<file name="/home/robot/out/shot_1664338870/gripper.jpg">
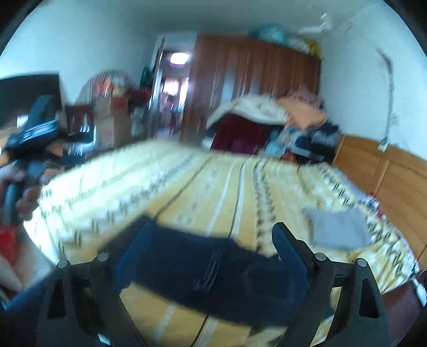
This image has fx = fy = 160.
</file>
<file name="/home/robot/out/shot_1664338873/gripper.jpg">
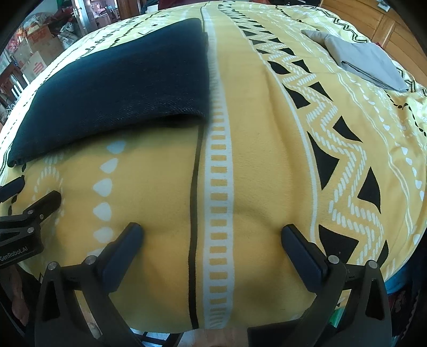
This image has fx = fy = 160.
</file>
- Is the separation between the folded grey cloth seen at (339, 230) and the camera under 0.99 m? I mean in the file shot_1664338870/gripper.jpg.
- yes
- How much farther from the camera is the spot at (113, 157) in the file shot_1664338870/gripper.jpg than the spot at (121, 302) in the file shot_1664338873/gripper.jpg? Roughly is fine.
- 0.8 m
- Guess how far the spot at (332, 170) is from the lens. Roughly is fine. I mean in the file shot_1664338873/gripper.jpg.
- roughly 0.1 m
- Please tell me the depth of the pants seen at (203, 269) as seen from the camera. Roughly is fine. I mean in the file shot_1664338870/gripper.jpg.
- roughly 0.4 m
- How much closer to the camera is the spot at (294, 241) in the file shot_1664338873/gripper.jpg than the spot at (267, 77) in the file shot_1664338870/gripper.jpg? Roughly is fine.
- 1.8 m
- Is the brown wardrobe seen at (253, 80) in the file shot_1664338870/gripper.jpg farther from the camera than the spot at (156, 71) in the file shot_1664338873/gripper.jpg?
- yes
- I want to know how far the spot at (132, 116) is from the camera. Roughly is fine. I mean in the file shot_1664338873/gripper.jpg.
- roughly 0.1 m
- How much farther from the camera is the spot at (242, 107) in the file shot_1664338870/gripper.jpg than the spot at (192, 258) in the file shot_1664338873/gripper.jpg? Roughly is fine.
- 1.6 m
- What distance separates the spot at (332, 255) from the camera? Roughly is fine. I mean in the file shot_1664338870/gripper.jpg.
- roughly 0.4 m
